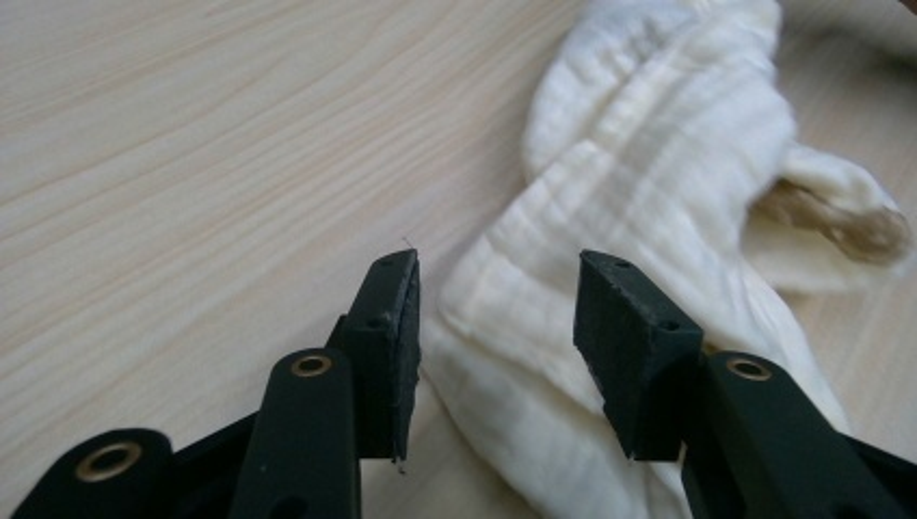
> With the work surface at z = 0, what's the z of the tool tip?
The drop is 3.5 centimeters.
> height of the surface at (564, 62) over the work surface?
Its height is 1.5 centimeters.
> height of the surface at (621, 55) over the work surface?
It's 2.0 centimeters up.
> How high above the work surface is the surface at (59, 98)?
It's 0.0 centimeters up.
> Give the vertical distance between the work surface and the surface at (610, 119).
It's 1.8 centimeters up.
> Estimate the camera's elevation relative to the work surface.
The camera is at 13.5 centimeters.
